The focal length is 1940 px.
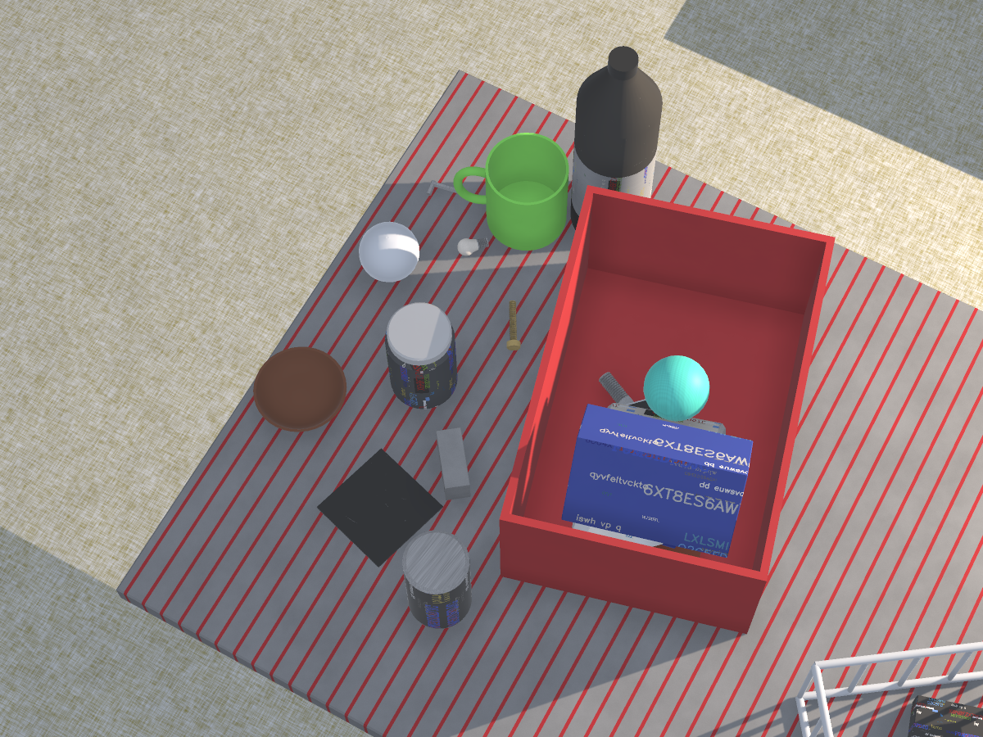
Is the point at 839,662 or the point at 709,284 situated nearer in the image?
the point at 839,662

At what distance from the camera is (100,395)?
2811 mm

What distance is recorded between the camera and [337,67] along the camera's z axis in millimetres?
3043

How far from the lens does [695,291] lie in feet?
7.030

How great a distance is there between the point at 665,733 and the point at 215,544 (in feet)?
1.657

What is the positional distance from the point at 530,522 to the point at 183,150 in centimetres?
133.0

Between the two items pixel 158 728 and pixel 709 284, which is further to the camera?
pixel 158 728

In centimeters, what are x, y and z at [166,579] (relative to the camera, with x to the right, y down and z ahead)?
(-33.8, 21.9, 201.2)

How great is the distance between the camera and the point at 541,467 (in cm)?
205.7

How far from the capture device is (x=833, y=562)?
2.012 metres

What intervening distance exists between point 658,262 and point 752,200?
869 mm

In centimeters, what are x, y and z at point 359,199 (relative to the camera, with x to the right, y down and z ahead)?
(-20.1, -25.7, 294.3)

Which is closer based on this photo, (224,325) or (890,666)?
(890,666)

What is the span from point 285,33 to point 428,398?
1.186 m

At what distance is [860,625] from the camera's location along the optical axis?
1.984m

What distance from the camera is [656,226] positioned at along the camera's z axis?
2.035 metres

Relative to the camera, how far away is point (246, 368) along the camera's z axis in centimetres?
282.6

